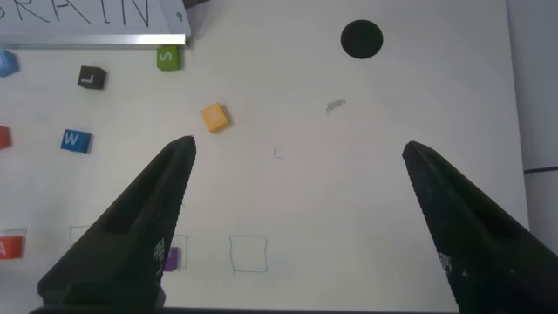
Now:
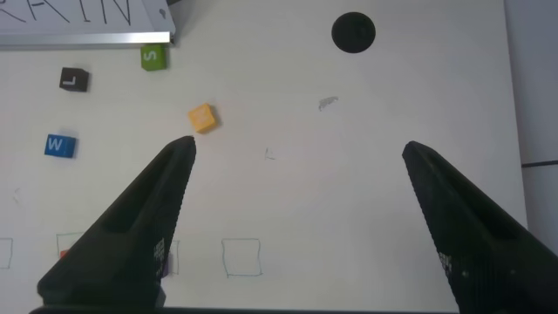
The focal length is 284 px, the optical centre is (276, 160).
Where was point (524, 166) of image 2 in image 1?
[526, 171]
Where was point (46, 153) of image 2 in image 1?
[62, 147]
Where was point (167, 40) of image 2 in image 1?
[183, 42]
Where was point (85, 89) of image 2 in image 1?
[101, 87]
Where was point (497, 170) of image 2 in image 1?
[499, 175]
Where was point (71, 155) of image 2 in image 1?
[85, 150]
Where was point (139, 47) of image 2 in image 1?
[156, 48]
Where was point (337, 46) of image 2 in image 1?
[346, 52]
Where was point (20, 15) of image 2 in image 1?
[44, 15]
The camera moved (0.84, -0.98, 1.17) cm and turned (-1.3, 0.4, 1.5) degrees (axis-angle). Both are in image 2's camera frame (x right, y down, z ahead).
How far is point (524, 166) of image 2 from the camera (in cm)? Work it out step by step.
Same point in image 1: (526, 171)
Lens distortion: small
With the camera's turn undone = (526, 171) rotated by (1.3, -0.4, -1.5) degrees = (523, 158)
Shift in y = 158 - 166 = -8 px, too small to triangulate
Depth ≈ 36.8 cm
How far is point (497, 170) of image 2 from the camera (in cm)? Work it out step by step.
Same point in image 1: (499, 175)
Lens distortion: small
With the camera's turn undone = (499, 175) rotated by (1.3, -0.4, -1.5) degrees = (496, 163)
Shift in y = 163 - 170 = -7 px, too small to triangulate
Depth ≈ 35.9 cm
